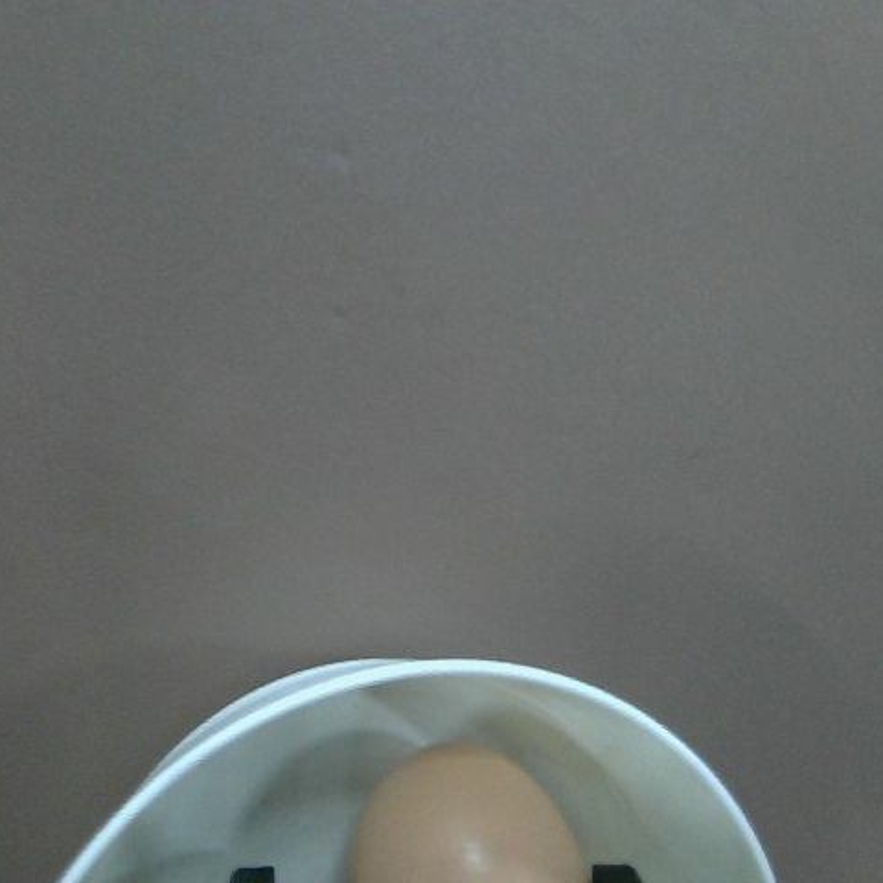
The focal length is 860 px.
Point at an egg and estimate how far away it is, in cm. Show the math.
Pixel: (453, 817)
Edge pixels: (361, 813), (560, 813)
Span in the image = 560 − 361 = 199 px
True span ≈ 3.7 cm
Depth = focal length × true span / span in the image = 860 × 3.7 / 199 = 16.0 cm
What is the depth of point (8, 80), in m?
0.150
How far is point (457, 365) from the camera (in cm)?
17.0
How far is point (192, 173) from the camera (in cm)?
15.8
